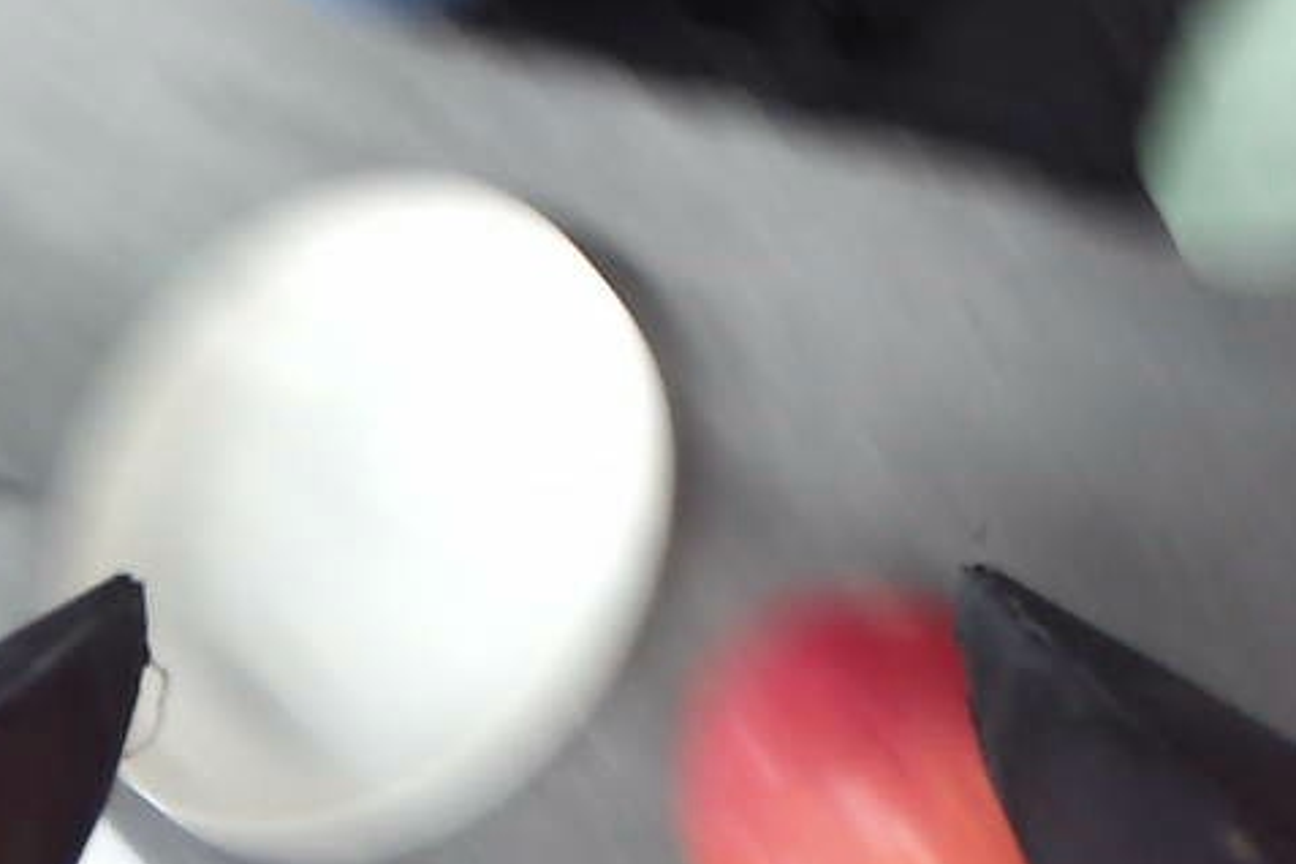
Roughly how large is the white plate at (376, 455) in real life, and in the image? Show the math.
Actual size ≈ 19.0 cm
Edges: (147, 735), (602, 280)
Apparent size = √((602 - 147)² + (735 - 280)²) = 643 px
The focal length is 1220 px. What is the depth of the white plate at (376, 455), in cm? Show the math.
Depth = focal length · actual size / apparent size = 1220 · 19.0 / 643 = 36.0 cm
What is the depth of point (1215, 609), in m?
0.28
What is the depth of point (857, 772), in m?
0.24
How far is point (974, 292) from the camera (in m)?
0.33
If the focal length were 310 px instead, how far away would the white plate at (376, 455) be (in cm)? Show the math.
Depth = focal length · actual size / apparent size = 310 · 19.0 / 643 = 9.2 cm
